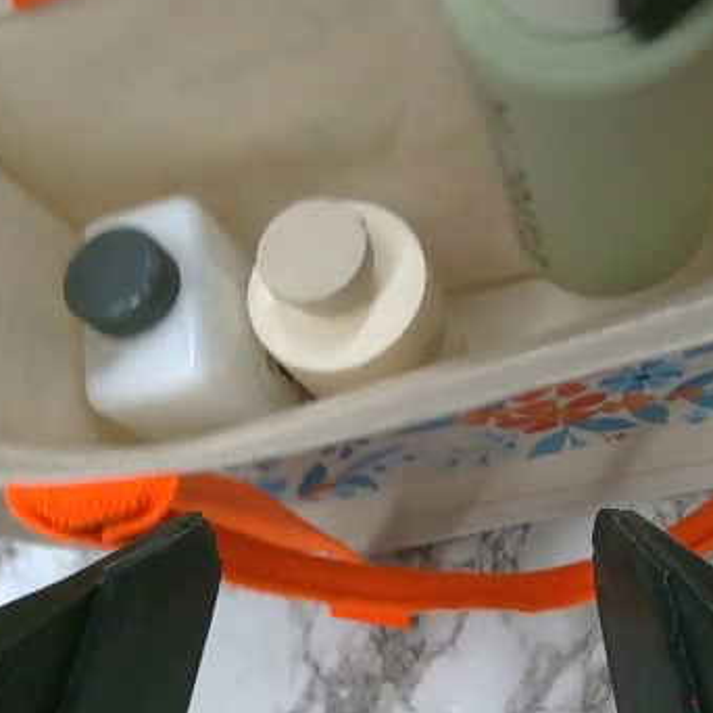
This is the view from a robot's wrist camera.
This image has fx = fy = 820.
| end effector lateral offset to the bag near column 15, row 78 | Left: 124 millimetres. |
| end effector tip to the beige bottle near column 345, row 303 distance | 145 millimetres. |
